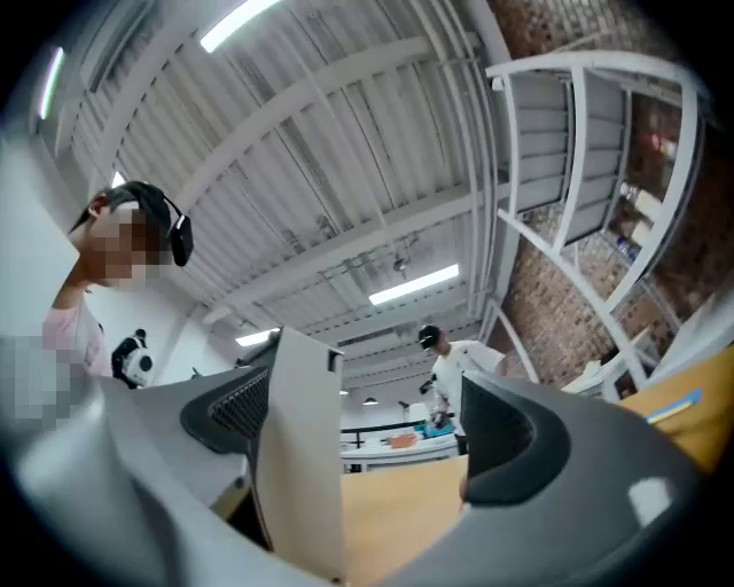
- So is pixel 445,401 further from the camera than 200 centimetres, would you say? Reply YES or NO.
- NO
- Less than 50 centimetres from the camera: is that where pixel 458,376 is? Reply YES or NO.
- NO
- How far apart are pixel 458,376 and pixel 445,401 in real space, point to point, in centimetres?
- I'd say 26.2 centimetres.
